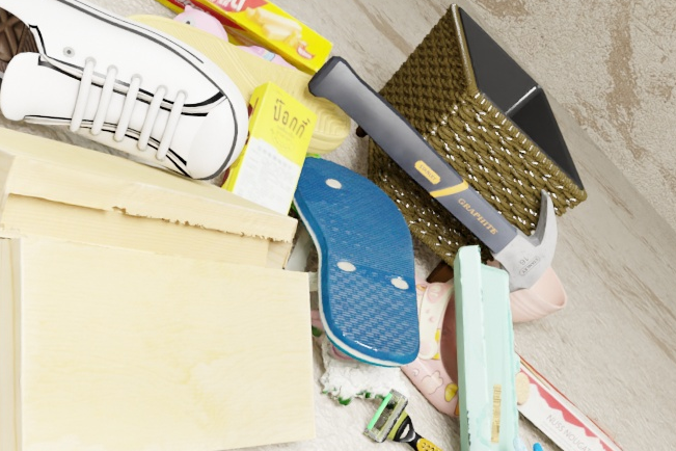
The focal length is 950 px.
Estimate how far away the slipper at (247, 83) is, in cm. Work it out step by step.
Edge pixels: (155, 14), (335, 149)
Actual span parallel to the image plane ≈ 21.1 cm
Span in pixels = sqrt((335 - 155)^2 + (149 - 14)^2) = 225 px
Depth = focal length * actual span / span in pixels = 950 * 21.1 / 225 = 89.1 cm
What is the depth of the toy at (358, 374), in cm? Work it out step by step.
Edge pixels: (311, 324), (410, 393)
Actual span parallel to the image plane ≈ 10.2 cm
Span in pixels = sqrt((410 - 311)^2 + (393 - 324)^2) = 121 px
Depth = focal length * actual span / span in pixels = 950 * 10.2 / 121 = 80.1 cm
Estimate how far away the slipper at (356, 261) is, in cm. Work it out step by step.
Edge pixels: (337, 163), (385, 366)
Actual span parallel to the image plane ≈ 18.5 cm
Span in pixels = sqrt((385 - 337)^2 + (366 - 163)^2) = 209 px
Depth = focal length * actual span / span in pixels = 950 * 18.5 / 209 = 84.1 cm
